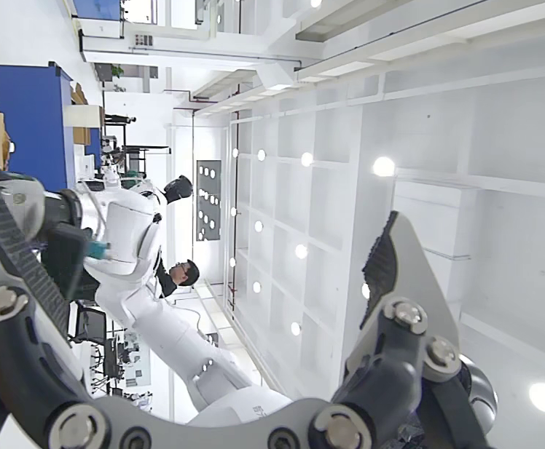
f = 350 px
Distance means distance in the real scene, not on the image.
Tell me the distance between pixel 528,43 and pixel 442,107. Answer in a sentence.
A straight line from pixel 528,43 to pixel 442,107 would be 1510 mm long.

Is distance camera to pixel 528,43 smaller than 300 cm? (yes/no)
no

